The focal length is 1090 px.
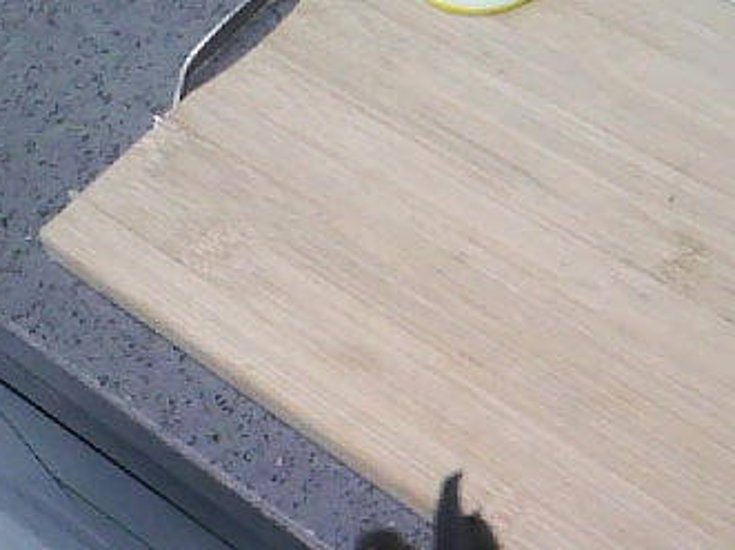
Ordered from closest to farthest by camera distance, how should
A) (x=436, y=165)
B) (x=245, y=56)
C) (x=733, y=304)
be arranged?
(x=733, y=304) → (x=436, y=165) → (x=245, y=56)

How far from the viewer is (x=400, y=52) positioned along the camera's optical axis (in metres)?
0.421

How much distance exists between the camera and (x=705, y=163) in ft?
1.273

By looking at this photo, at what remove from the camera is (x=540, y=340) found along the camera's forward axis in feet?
1.159

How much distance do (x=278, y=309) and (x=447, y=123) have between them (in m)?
0.097

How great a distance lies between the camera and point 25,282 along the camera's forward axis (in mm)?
392

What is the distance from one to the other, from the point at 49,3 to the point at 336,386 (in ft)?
0.732

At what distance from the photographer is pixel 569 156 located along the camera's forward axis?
0.392 meters

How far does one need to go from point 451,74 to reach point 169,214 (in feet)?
0.388

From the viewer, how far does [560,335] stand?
35.4 centimetres

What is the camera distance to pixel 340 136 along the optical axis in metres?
0.401

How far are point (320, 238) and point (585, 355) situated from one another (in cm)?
9.9

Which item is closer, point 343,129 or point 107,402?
point 107,402

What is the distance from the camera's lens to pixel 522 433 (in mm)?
336

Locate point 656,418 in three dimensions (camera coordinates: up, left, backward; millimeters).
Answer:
(-45, -90, -337)

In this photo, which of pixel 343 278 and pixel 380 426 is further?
pixel 343 278

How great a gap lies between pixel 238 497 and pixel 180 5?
21.7 cm

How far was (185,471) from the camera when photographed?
1.217 feet

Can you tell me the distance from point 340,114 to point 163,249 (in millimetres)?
83

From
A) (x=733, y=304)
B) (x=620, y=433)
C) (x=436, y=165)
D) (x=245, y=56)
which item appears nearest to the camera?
(x=620, y=433)

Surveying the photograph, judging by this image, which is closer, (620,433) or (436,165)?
(620,433)

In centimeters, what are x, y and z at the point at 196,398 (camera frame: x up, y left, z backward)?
(-4.1, 5.7, -36.3)

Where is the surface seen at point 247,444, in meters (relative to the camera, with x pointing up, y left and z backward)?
(-0.055, 0.039, -0.354)
